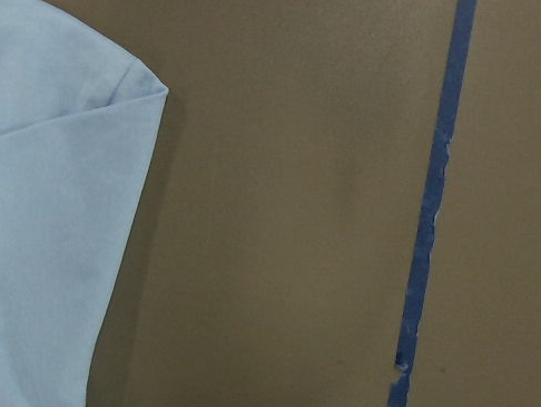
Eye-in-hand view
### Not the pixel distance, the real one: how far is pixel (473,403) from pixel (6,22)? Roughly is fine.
Approximately 32 centimetres

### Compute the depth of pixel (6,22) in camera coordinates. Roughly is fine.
Approximately 27 centimetres

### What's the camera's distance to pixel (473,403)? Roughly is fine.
Approximately 27 centimetres

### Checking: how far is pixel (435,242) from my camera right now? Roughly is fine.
Approximately 27 centimetres

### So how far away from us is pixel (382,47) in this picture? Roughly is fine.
Approximately 27 centimetres

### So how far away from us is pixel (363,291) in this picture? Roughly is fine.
Approximately 27 centimetres

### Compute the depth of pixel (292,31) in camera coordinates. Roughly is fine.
Approximately 27 centimetres

